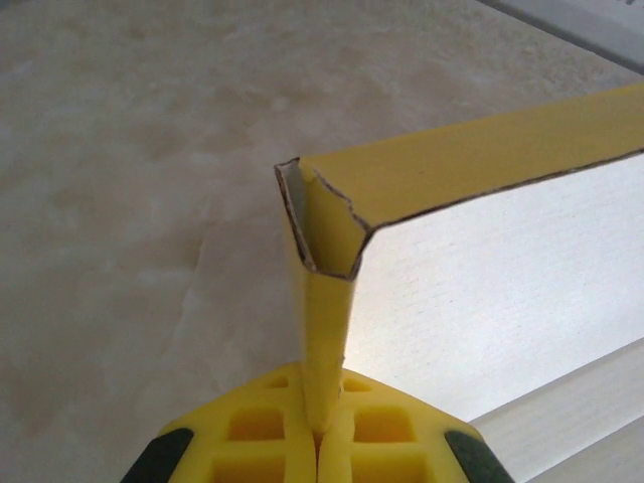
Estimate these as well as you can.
Question: closer one? the point at x=65, y=69 / the point at x=258, y=353
Answer: Closer: the point at x=258, y=353

Question: ok so the point at x=99, y=322 and the point at x=239, y=107, which one is further away from the camera in this shot
Answer: The point at x=239, y=107 is the more distant one.

Question: In this image, which is closer: the point at x=206, y=396 or the point at x=383, y=159?
Answer: The point at x=383, y=159, I think.

Question: What is the Euclidean distance between the point at x=172, y=315 and the point at x=65, y=69?
Answer: 8.0 inches

Question: What is the direct line distance between the point at x=206, y=396 and the point at x=99, y=322?
Answer: Approximately 2.3 inches.

